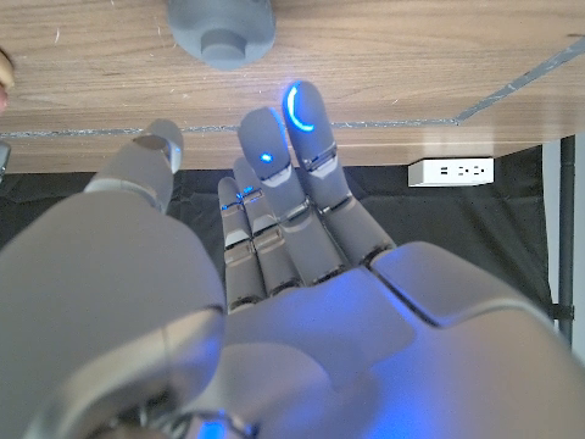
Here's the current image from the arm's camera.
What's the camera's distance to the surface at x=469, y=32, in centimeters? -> 19.0
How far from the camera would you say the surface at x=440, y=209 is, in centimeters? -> 62.1
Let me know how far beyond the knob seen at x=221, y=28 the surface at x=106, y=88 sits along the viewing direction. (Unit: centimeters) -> 9.4
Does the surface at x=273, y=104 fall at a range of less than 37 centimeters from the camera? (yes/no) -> yes
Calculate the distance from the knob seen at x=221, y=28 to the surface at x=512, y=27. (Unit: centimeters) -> 18.8
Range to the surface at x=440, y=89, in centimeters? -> 27.1
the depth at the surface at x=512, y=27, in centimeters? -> 18.9
